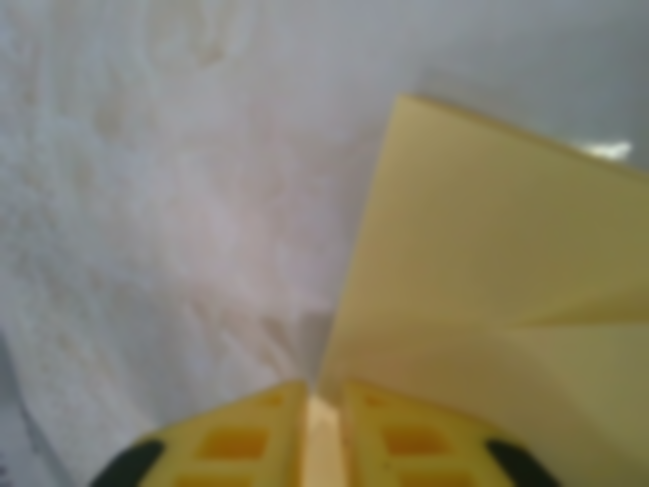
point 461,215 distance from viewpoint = 0.062 metres
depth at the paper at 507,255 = 0.058 metres
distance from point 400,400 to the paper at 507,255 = 0.036 metres
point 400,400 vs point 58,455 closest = point 400,400
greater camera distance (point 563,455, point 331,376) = point 331,376
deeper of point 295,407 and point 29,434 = point 29,434
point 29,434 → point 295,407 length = 0.636 metres
